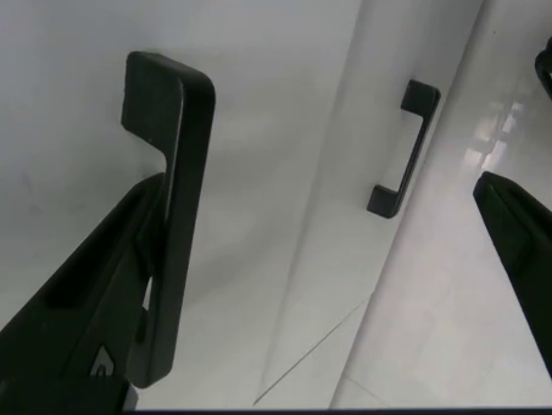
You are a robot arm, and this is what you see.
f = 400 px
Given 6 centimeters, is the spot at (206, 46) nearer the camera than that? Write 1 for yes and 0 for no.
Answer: 0
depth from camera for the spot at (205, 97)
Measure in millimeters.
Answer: 99 millimeters.
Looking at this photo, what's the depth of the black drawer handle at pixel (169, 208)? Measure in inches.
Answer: 4 inches.
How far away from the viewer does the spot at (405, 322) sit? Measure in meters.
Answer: 0.52 meters.
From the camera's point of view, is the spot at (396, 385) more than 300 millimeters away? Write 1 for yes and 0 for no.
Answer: 1
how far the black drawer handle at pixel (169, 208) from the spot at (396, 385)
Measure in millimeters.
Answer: 547 millimeters.
